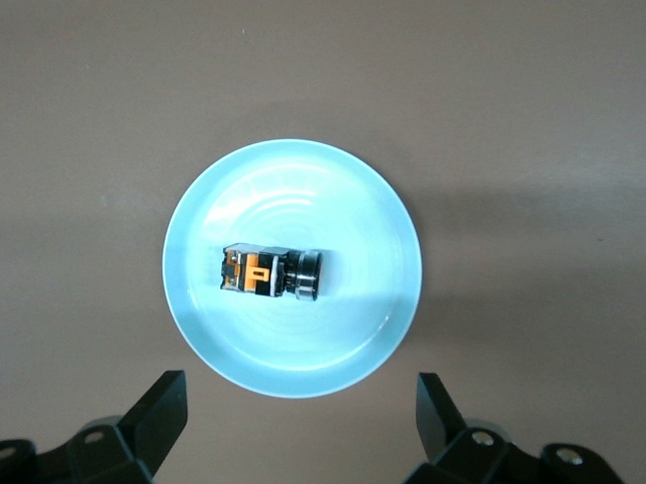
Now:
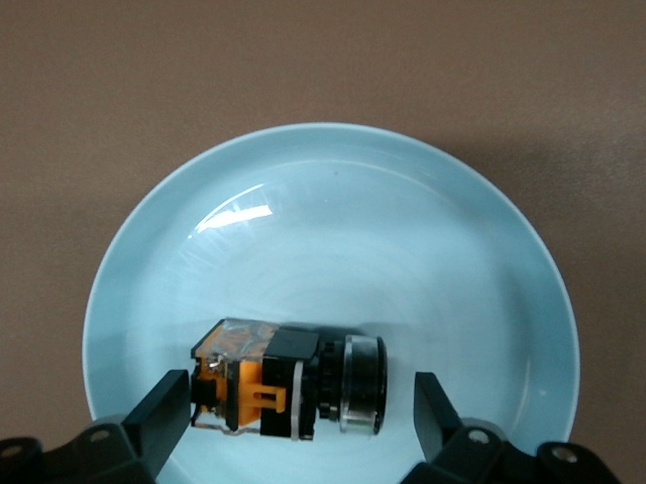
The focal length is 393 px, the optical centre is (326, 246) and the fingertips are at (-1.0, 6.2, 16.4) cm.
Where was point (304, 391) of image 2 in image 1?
[278, 270]
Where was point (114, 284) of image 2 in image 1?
[180, 222]
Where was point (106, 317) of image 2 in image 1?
[176, 237]
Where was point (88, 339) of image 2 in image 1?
[166, 248]
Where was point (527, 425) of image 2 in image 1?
[397, 310]
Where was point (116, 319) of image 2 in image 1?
[181, 239]
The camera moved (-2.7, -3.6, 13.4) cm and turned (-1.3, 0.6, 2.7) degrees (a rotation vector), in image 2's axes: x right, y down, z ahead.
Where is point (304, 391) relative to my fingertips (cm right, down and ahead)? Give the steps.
Same point in image 1: (278, 270)
Lens distortion: small
Corrected for the turn = (278, 270) rotated by (1.3, -0.6, -2.7) degrees = (275, 263)
Parallax in y = 263 - 391 = -128 px
Pixels from centre = 263 - 246 = 17 px
Depth = (focal length × move down - pixels from centre × move ahead) / parallax = (393 × (-3.6) - 17 × 13.4) / (-128) = (-1414.8 - 227.8) / (-128) = -1642.6 / (-128) = 12.8 cm
Right of the camera = (x - centre x) × depth / focal length = (304 - 326) × 12.8 / 393 = -0.7 cm
Down from the camera = (y - centre y) × depth / focal length = (391 - 246) × 12.8 / 393 = 4.7 cm
From the fingertips = (right, down, depth) - fingertips = (-0.7, 4.7, 12.8) - (-1.0, 6.2, 16.4) = (0.3, -1.5, -3.6) cm
Would the fingertips close on that exact spot? maybe
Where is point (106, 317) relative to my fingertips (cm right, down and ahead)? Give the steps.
Same point in image 1: (176, 237)
Lens distortion: small
Corrected for the turn = (176, 237) rotated by (1.3, -0.6, -2.7) degrees = (171, 235)
Parallax in y = 235 - 317 = -82 px
Pixels from centre = 235 - 246 = -11 px
Depth = (focal length × move down - pixels from centre × move ahead) / parallax = (393 × (-3.6) - (-11) × 13.4) / (-82) = (-1414.8 - (-147.4)) / (-82) = -1267.4 / (-82) = 15.5 cm
Right of the camera = (x - centre x) × depth / focal length = (106 - 326) × 15.5 / 393 = -8.7 cm
Down from the camera = (y - centre y) × depth / focal length = (317 - 246) × 15.5 / 393 = 2.8 cm
From the fingertips = (right, down, depth) - fingertips = (-8.7, 2.8, 15.5) - (-1.0, 6.2, 16.4) = (-7.7, -3.4, -0.9) cm
Would the fingertips close on that exact spot? no
